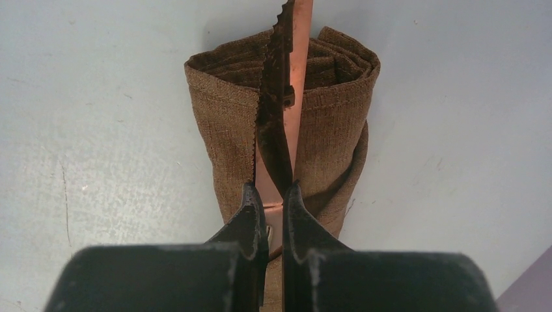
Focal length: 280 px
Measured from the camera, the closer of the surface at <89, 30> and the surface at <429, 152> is the surface at <89, 30>.
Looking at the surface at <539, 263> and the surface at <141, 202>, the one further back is the surface at <539, 263>.
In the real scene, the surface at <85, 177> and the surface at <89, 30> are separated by 9 cm, point to point.
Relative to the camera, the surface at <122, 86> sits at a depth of 16 cm.
